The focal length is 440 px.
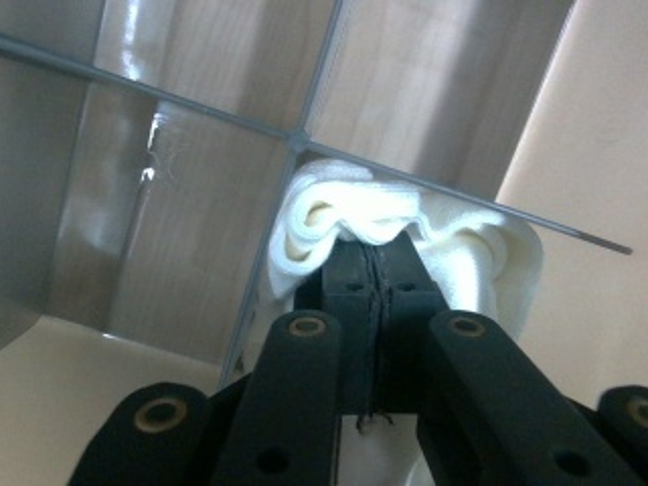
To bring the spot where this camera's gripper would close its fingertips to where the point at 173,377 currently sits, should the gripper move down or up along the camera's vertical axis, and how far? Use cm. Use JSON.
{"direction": "down", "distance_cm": 3.2}

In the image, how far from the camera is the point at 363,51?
112 millimetres

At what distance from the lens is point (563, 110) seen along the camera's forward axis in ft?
0.351

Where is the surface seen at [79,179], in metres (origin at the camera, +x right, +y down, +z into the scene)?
(-0.066, -0.017, 0.118)

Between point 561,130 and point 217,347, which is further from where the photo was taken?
point 217,347

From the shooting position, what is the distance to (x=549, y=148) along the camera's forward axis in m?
0.109

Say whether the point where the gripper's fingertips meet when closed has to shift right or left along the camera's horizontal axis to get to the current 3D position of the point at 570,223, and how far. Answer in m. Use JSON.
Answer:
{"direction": "right", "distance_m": 0.044}

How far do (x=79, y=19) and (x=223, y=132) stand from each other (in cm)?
4.3

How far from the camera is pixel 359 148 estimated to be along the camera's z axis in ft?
0.386

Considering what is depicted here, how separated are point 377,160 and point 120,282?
80 millimetres

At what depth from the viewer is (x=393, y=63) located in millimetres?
113

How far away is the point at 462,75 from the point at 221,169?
6.8 centimetres

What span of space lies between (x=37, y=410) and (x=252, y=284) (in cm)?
5.7

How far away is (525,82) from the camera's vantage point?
0.374 ft

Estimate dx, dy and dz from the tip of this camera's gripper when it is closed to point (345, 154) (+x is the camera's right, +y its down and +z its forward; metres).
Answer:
(-0.003, -0.031, 0.004)

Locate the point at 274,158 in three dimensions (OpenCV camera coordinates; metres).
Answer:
(-0.013, -0.023, 0.118)

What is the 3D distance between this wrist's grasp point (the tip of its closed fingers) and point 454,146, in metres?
0.043

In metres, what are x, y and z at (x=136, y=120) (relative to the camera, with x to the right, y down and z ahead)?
(-0.049, -0.032, 0.115)

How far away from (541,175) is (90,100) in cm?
11.7

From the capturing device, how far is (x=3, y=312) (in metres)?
0.108

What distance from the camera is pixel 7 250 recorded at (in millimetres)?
102

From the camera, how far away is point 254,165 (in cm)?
11.8

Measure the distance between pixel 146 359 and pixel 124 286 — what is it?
2.2cm

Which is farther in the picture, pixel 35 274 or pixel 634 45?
pixel 35 274

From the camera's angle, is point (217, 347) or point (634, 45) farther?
point (217, 347)
